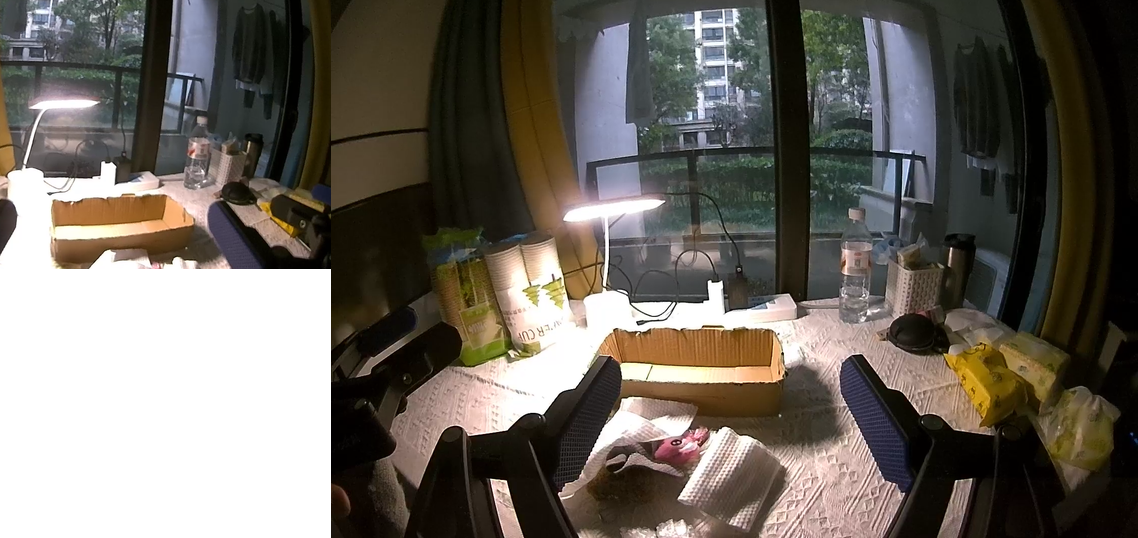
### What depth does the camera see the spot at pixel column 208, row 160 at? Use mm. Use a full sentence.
The z-distance from the camera to the spot at pixel column 208, row 160 is 813 mm.

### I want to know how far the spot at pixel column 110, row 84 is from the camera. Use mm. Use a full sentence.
Relative to the camera, the spot at pixel column 110, row 84 sits at a depth of 743 mm.

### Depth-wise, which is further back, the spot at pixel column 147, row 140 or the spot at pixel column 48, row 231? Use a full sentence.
Measured from the camera, the farther of the spot at pixel column 147, row 140 and the spot at pixel column 48, row 231 is the spot at pixel column 147, row 140.

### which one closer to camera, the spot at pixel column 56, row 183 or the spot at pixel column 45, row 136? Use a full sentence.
When the spot at pixel column 56, row 183 and the spot at pixel column 45, row 136 are compared by distance to the camera, the closer is the spot at pixel column 56, row 183.

